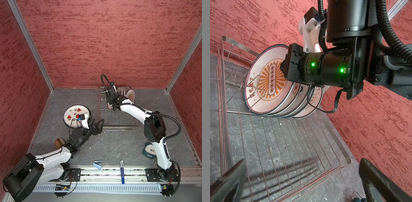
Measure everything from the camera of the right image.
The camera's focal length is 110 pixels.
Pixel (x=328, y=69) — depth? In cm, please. 17.7 centimeters
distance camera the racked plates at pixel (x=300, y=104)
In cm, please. 31.4 centimeters
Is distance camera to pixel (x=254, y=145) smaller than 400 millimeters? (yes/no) yes
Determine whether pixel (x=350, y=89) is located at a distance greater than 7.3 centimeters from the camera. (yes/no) yes
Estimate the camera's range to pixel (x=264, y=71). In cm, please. 35.1 centimeters
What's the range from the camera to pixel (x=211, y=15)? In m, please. 0.342 meters
